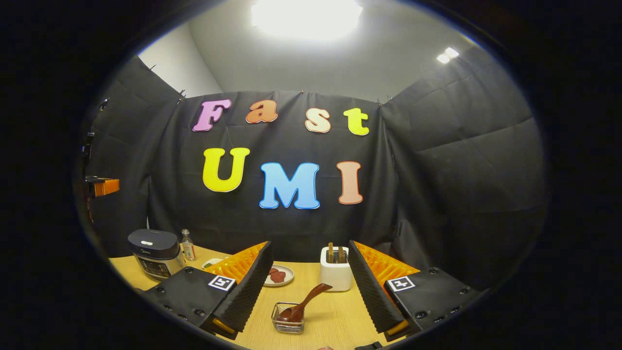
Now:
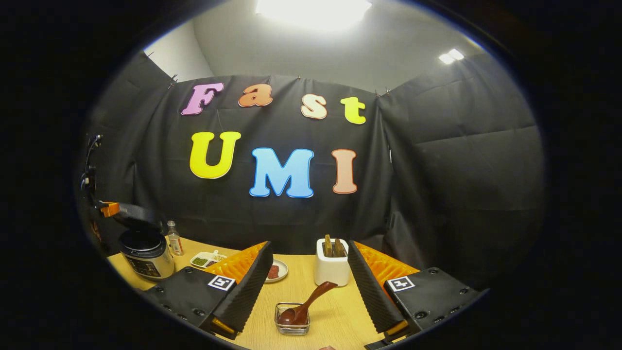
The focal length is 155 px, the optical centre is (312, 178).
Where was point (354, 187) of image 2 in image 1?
[359, 198]
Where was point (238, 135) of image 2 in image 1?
[247, 151]
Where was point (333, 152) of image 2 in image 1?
[338, 165]
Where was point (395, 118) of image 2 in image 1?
[398, 127]
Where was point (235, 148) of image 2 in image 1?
[245, 163]
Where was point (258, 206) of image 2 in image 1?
[268, 217]
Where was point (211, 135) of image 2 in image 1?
[221, 151]
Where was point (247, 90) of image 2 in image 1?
[253, 106]
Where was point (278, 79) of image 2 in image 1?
[282, 94]
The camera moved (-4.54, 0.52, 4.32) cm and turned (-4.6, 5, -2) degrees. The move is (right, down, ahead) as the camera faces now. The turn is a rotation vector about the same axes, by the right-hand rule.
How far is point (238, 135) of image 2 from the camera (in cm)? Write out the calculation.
Match in image 1: (247, 151)
Lens distortion: too large to triangulate
Depth ≈ 85.4 cm
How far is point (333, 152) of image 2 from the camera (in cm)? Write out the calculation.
Match in image 1: (338, 165)
Lens distortion: small
With the camera's turn undone = (338, 165) rotated by (4.6, -5, 2) degrees = (325, 153)
Parallax in x = 325 - 333 = -8 px, too small to triangulate
Depth ≈ 100.6 cm
